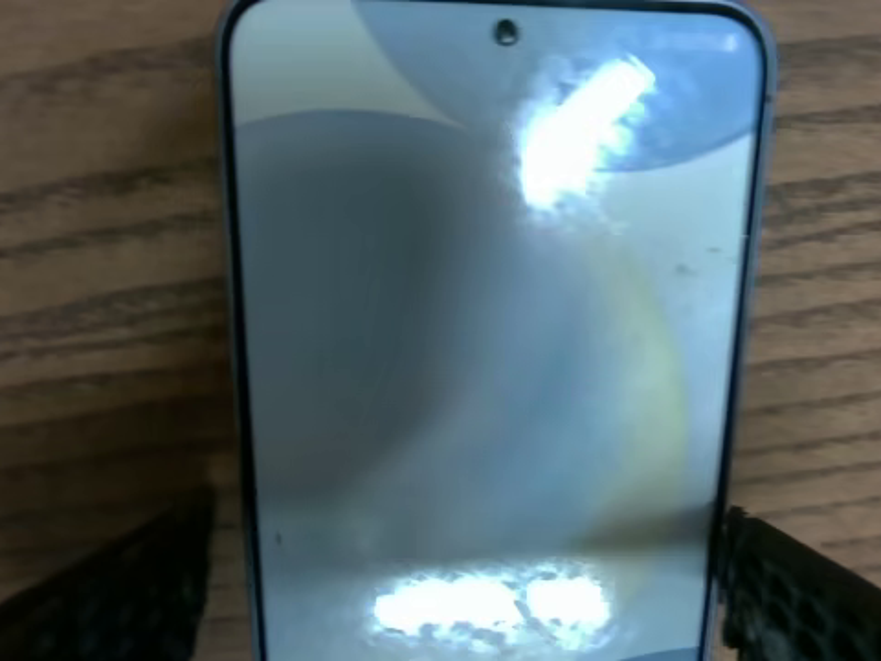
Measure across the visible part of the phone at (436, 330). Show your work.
True size ≈ 7.5 cm
Endpoints: (234, 330), (744, 330)
Size in the image = 744 − 234 = 510 px
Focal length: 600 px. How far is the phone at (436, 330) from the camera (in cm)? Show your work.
Distance from the camera = focal length × true size / size in the image = 600 × 7.5 / 510 = 8.8 cm
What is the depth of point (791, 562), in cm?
7.8
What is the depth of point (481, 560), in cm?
9.3
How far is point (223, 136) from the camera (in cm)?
7.9
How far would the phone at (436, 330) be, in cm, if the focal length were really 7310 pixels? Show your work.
Distance from the camera = focal length × true size / size in the image = 7310 × 7.5 / 510 = 107.5 cm
